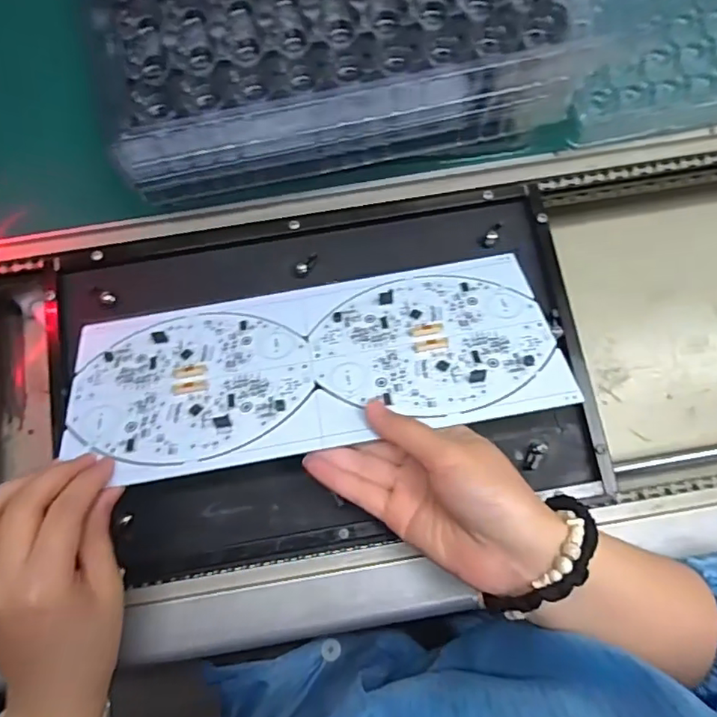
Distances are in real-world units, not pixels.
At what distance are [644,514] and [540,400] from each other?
115 mm

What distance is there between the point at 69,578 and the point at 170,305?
201 mm

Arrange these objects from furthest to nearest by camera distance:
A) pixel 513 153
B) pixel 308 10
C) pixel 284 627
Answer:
pixel 513 153 > pixel 284 627 > pixel 308 10

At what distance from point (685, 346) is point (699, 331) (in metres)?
0.019

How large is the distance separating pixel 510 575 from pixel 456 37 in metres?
0.291

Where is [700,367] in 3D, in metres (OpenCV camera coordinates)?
(0.307, 0.008, 0.503)

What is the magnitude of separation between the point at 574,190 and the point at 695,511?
254 mm

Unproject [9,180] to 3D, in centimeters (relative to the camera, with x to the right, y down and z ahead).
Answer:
(-26.8, -13.6, 43.1)

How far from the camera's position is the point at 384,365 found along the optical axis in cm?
36.5

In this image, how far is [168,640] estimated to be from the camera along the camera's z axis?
35.3 centimetres

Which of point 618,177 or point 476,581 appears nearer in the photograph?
point 476,581

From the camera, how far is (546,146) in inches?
16.37

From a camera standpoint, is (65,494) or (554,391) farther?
(554,391)

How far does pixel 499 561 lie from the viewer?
284mm

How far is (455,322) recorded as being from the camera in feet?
1.253

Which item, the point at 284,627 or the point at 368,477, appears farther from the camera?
the point at 284,627

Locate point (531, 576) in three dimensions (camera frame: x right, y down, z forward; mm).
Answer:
(86, 108, 279)

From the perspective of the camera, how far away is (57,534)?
0.284 metres

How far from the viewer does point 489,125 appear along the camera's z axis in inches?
14.95

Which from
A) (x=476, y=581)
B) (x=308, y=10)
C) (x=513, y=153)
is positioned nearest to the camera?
(x=476, y=581)

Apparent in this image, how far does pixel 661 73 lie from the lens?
410mm

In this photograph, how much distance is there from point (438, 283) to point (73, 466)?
0.263m

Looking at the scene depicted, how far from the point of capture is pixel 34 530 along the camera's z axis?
28.6 cm
